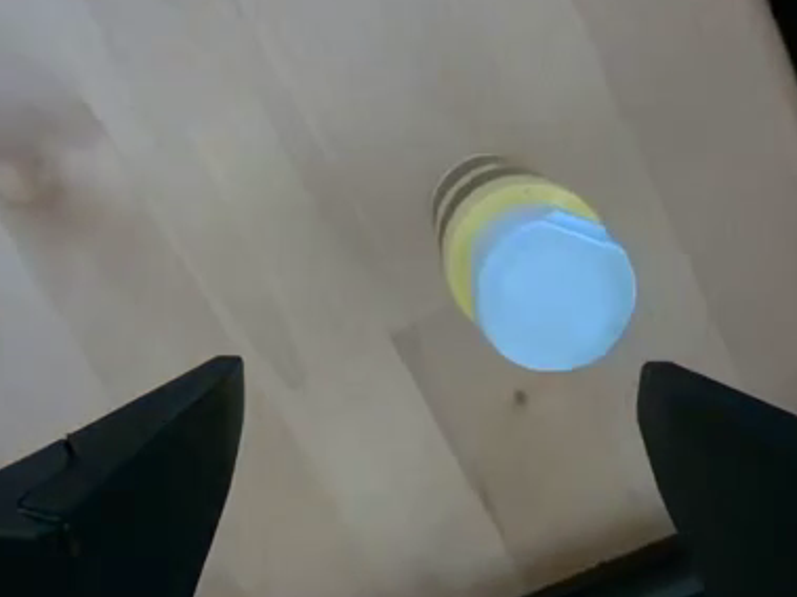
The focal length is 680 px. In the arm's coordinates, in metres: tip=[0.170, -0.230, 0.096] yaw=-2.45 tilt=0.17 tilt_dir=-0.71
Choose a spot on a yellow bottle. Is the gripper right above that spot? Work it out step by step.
Yellow bottle: at (537, 278)
Where the gripper would land: (419, 268)
Error right in the picture ≈ 0.016 m
Error up in the picture ≈ 0.016 m
Picture right, in the arm's axes = (cos(yaw), sin(yaw)) = (cos(-2.45), sin(-2.45)) = (-0.770, -0.638)
Picture up, in the arm's axes = (-sin(yaw), cos(yaw)) = (0.638, -0.770)
Move = error right * picture right + error up * picture up = 0.016 * (-0.770, -0.638) + 0.016 * (0.638, -0.770) = (-0.002, -0.023) m
Target = tip + move = (0.170, -0.230) + (-0.002, -0.023) = (0.168, -0.253) m
Length of the move = sqrt((-0.002)^2 + (-0.023)^2) = 0.023 m
Lined up (within 0.02 m)? 0.023 >= 0.02, so no
